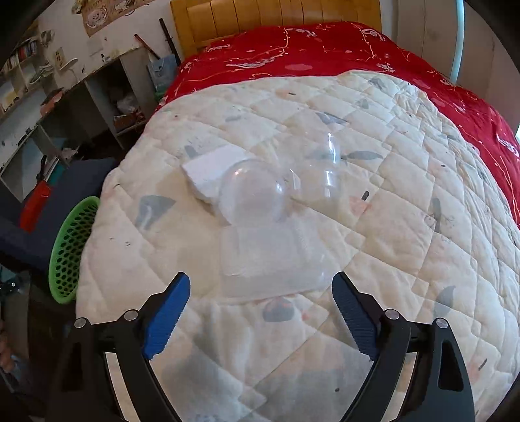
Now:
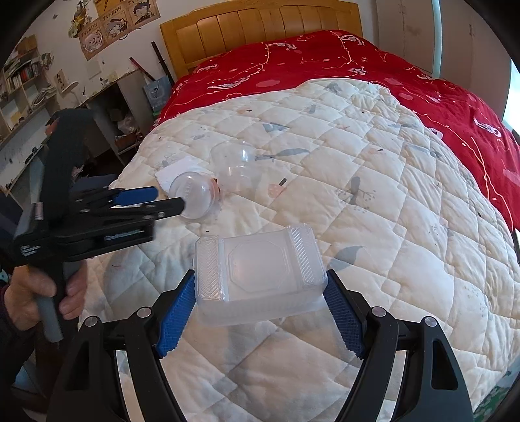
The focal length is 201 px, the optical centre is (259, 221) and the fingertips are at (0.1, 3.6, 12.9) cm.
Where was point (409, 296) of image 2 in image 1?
[486, 334]
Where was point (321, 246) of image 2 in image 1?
[421, 286]
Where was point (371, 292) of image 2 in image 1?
[466, 335]
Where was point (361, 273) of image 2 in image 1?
[458, 317]
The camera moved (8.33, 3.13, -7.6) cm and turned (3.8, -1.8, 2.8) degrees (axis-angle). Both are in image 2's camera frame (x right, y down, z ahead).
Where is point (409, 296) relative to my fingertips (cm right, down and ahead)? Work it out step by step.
Match in image 1: (486, 334)
Lens distortion: too large to triangulate
Depth ≈ 12.3 cm
Right of the camera ≈ 12.4 cm
Down from the camera ≈ 6.3 cm
Offset = (right, down, depth) - fingertips = (12.4, 6.3, 12.3) - (0.1, 3.6, 12.9) = (12.3, 2.7, -0.6) cm
Between the fingers? no
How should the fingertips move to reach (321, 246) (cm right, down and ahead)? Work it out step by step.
Match in image 1: (421, 286)
Lens distortion: too large to triangulate
Depth ≈ 18.9 cm
Right of the camera ≈ 6.1 cm
Down from the camera ≈ 2.5 cm
Offset = (right, down, depth) - fingertips = (6.1, 2.5, 18.9) - (0.1, 3.6, 12.9) = (6.0, -1.1, 6.0) cm
Between the fingers? no
